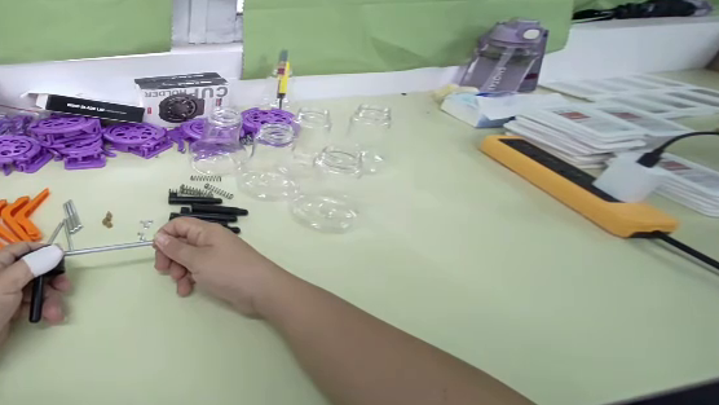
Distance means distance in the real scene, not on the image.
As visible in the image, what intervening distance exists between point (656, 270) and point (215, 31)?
2.162ft

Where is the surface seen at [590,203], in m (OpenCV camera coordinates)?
(0.233, -0.013, 0.644)

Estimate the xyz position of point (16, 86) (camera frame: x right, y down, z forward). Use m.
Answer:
(-0.489, -0.208, 0.475)

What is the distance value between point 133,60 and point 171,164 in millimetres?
220

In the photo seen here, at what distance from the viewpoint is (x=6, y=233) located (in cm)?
36.1

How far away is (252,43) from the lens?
0.662 metres

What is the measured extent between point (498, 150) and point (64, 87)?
0.647m

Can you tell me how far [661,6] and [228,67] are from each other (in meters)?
1.070

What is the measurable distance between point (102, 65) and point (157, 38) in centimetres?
10.2

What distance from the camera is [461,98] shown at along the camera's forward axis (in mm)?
867

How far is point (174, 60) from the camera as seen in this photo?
0.573m

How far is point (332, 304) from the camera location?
0.365 m

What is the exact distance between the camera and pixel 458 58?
947mm

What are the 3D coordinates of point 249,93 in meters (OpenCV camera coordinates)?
(-0.168, -0.247, 0.731)

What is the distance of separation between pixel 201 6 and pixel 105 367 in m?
0.669

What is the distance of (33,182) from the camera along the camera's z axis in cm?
44.2

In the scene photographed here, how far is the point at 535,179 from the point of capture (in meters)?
0.677

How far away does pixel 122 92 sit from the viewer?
0.559 meters
